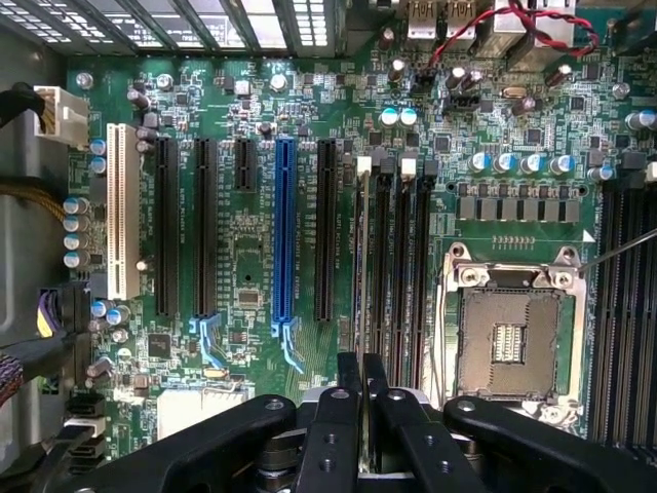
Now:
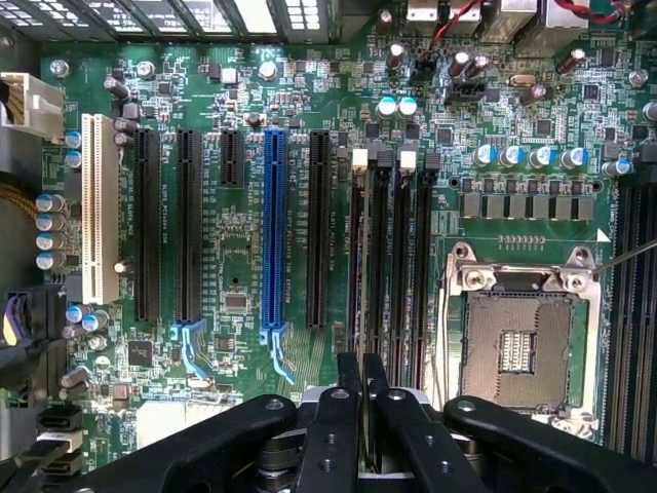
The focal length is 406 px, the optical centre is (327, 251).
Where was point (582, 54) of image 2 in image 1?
[569, 69]
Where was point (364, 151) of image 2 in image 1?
[368, 158]
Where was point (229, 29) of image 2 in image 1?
[242, 44]
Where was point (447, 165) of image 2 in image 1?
[444, 171]
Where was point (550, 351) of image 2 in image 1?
[540, 343]
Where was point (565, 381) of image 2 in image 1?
[553, 371]
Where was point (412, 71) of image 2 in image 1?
[412, 84]
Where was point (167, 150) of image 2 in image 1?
[185, 156]
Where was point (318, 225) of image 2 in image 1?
[325, 226]
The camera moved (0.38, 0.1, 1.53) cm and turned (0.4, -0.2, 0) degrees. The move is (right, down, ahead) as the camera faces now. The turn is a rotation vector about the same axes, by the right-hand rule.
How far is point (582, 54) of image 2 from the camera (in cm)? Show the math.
Same point in image 1: (569, 69)
Lens distortion: small
With the camera's turn undone = (569, 69) rotated by (-0.4, 0.2, 0) degrees = (570, 72)
Shift in y = 72 - 54 = 18 px
Pixels from centre = 72 - 251 = -179 px
Depth = (focal length * move down - pixels from centre * move ahead) / shift = (406 * 0.1 - (-179) * 1.53) / 18 = (40.6 - (-273.87)) / 18 = 314.47 / 18 = 17.5 cm
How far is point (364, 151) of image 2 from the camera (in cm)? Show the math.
Same point in image 1: (368, 158)
Lens distortion: small
With the camera's turn undone = (368, 158) rotated by (-0.4, 0.2, 0) degrees = (369, 161)
Shift in y = 161 - 151 = 10 px
Pixels from centre = 161 - 251 = -90 px
Depth = (focal length * move down - pixels from centre * move ahead) / shift = (406 * 0.1 - (-90) * 1.53) / 10 = (40.6 - (-137.7)) / 10 = 178.3 / 10 = 17.8 cm
